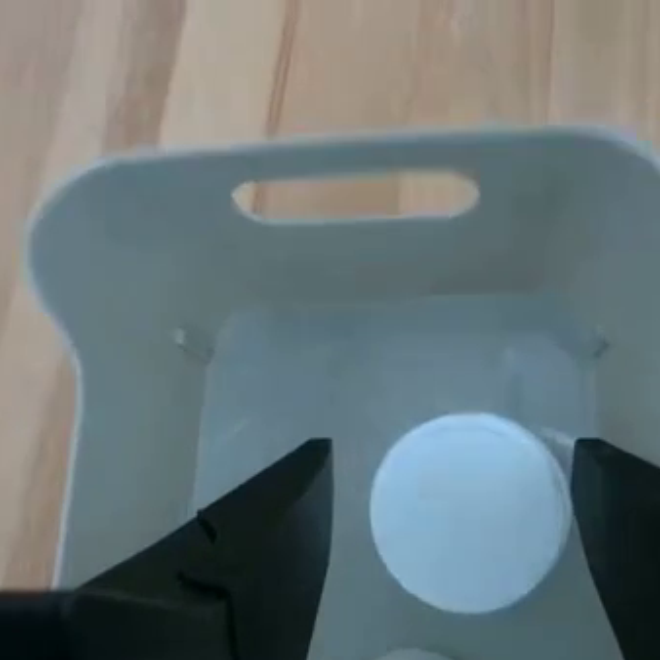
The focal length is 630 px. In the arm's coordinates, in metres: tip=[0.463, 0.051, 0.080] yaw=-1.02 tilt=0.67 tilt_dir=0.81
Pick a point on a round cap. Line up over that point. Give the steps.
Round cap: at (471, 514)
Going straight down, the gripper lands at: (450, 462)
Gap right in the picture: about 0.003 m
Gap up in the picture: about -0.009 m
Picture right, in the arm's axes = (cos(yaw), sin(yaw)) = (cos(-1.02), sin(-1.02)) = (0.523, -0.852)
Picture up, in the arm's axes = (-sin(yaw), cos(yaw)) = (0.852, 0.523)
Move = gap right * picture right + gap up * picture up = 0.003 * (0.523, -0.852) + (-0.009) * (0.852, 0.523) = (-0.006, -0.007) m
Target = tip + move = (0.463, 0.051) + (-0.006, -0.007) = (0.457, 0.044) m
Distance to move = sqrt((-0.006)^2 + (-0.007)^2) = 0.009 m
Lined up already (within 0.02 m)? 0.009 < 0.02, so yes
